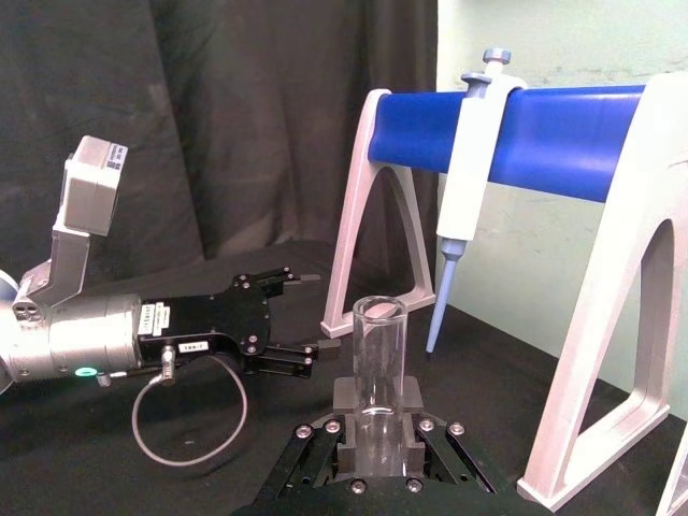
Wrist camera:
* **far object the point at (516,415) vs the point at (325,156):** The point at (325,156)
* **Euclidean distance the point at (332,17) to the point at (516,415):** 67.4 cm
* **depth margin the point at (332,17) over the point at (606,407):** 33.5 cm
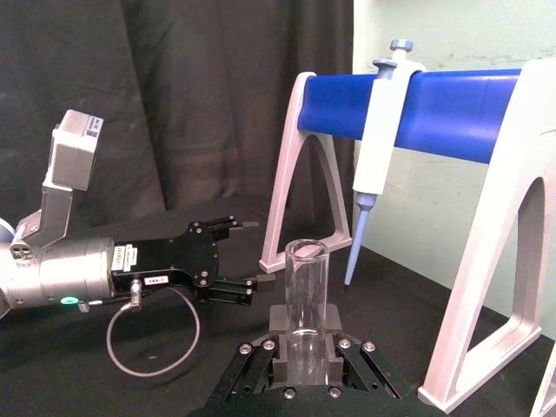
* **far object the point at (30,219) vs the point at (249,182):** The point at (249,182)
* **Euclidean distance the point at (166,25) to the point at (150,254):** 51.4 cm
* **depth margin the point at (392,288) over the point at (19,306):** 18.1 cm
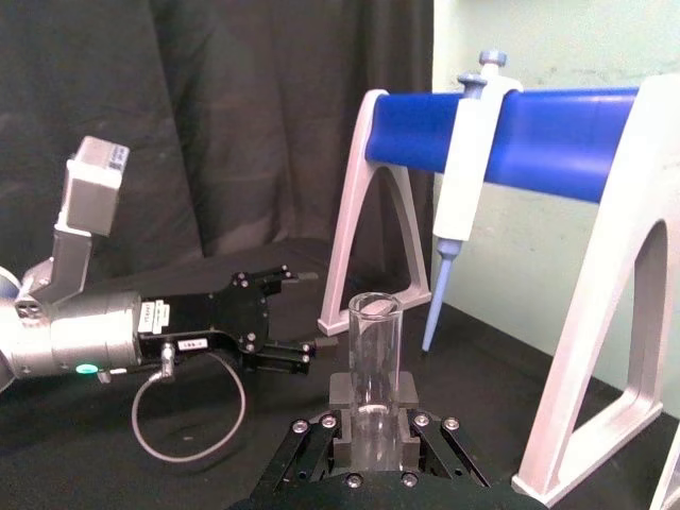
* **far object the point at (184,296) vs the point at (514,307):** The point at (514,307)
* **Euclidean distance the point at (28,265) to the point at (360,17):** 67.9 cm
